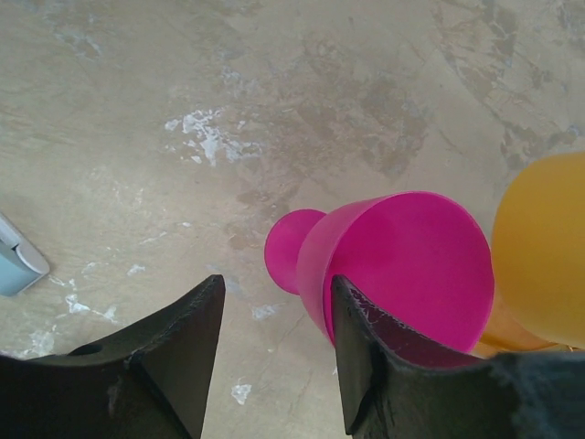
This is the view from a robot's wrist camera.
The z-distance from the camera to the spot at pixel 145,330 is 8.6 centimetres.
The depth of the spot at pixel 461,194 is 35.0 centimetres.
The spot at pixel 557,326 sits 13.4 centimetres from the camera.
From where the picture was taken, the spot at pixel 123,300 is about 27.2 centimetres away.
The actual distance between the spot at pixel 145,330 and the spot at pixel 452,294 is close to 14.5 centimetres.
